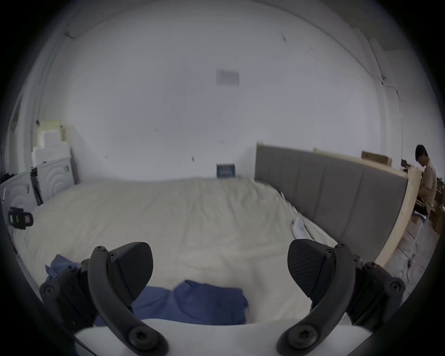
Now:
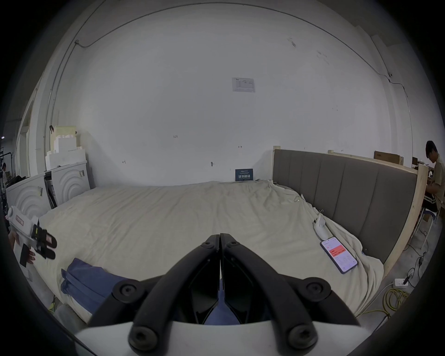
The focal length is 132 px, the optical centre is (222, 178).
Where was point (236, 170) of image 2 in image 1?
[218, 166]
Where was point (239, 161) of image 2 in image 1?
[220, 157]
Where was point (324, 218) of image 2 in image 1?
[303, 219]
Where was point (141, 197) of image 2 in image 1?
[121, 193]
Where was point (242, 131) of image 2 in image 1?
[225, 126]
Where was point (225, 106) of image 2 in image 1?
[208, 101]
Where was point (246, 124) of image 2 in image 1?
[229, 119]
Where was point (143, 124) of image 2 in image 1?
[125, 119]
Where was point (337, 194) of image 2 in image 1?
[317, 195]
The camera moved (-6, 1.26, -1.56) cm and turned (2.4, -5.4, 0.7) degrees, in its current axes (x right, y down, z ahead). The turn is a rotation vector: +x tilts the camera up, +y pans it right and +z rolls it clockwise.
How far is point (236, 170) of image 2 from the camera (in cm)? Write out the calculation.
In image 1: (218, 166)
Lens distortion: small
Corrected for the turn = (218, 166) rotated by (-2.4, 5.4, -0.7) degrees = (230, 172)
Disparity in x = 230 - 236 = -6 px, too small to triangulate
Depth by eye: about 126.7 cm
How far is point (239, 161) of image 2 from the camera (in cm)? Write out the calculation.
In image 1: (220, 157)
Lens distortion: small
Corrected for the turn = (220, 157) rotated by (-2.4, 5.4, -0.7) degrees = (232, 163)
Disparity in x = 232 - 239 = -7 px, too small to triangulate
Depth by eye: about 125.0 cm
